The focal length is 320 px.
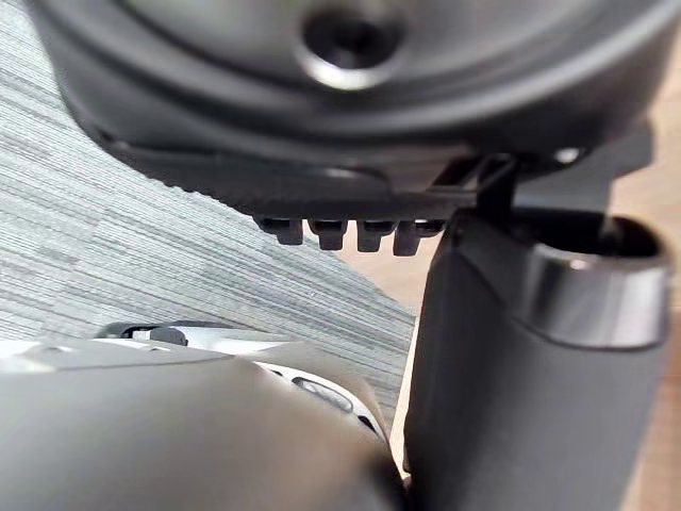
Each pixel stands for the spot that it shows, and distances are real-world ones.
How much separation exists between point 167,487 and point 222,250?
1.794ft

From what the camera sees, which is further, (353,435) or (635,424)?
(353,435)

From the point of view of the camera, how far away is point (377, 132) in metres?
0.04

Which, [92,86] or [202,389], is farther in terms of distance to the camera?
[202,389]

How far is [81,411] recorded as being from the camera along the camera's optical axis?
5.0cm

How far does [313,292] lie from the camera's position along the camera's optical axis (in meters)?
0.61

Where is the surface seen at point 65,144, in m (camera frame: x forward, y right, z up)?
(0.464, -0.428, 0.189)

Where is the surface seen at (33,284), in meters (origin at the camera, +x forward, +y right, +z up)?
(0.431, -0.442, -0.018)

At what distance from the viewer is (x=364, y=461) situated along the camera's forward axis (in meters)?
0.06

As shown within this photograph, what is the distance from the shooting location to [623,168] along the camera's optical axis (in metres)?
0.05

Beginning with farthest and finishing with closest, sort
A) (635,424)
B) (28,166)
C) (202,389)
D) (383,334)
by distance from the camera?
(383,334), (28,166), (202,389), (635,424)

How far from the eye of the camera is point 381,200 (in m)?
0.06

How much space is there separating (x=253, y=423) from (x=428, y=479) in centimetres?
3.4

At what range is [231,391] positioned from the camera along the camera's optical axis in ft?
0.22

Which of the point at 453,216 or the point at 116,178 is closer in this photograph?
the point at 453,216

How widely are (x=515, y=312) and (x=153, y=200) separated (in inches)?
23.34

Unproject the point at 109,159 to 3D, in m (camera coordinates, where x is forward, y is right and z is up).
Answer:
(0.487, -0.378, 0.173)

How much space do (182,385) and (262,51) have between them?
0.200 ft

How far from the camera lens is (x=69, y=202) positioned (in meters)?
0.46

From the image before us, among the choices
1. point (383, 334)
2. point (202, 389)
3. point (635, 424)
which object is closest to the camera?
point (635, 424)

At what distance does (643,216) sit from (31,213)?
704 millimetres

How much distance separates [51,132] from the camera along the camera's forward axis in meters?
0.46

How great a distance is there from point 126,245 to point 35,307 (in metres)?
0.14
